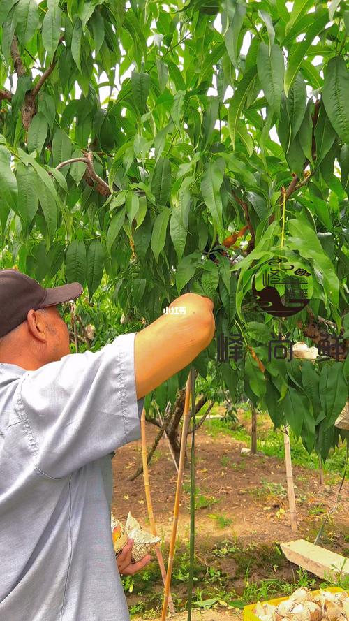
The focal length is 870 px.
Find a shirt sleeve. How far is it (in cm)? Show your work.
Location: (82, 407)
Edges: (35, 464), (136, 333)
Size in pixels = sqrt((136 - 35)^2 + (464 - 333)^2) = 165 px
Real size ≈ 25.3 cm
Distance = focal length * real size / size in pixels = 870 * 25.3 / 165 = 133.4 cm
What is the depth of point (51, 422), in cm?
133.2
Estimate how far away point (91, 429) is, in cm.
133.5
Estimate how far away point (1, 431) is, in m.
1.362
